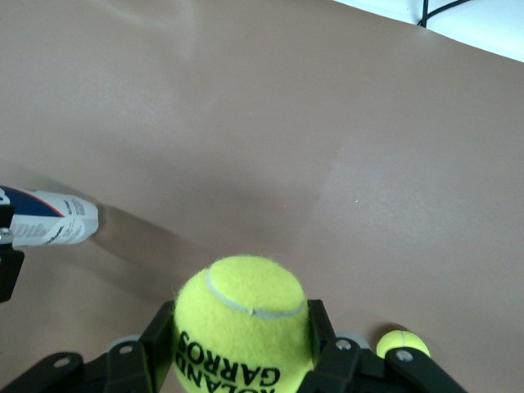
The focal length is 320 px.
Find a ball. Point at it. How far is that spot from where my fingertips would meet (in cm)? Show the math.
Where the fingertips would meet: pixel (243, 313), depth: about 16.4 cm
Ball: pixel (242, 327), depth: about 11.7 cm
Forward = object depth - fingertip depth = 11.7 - 16.4 = -4.7 cm
Right of the fingertips: about 0.3 cm
Down from the fingertips: about -1.2 cm
Distance = sqrt(forward^2 + right^2 + down^2) = sqrt((-4.7)^2 + 0.3^2 + (-1.2)^2) = 4.9 cm
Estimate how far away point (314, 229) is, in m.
0.48
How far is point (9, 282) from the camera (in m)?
0.35
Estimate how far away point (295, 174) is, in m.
0.48
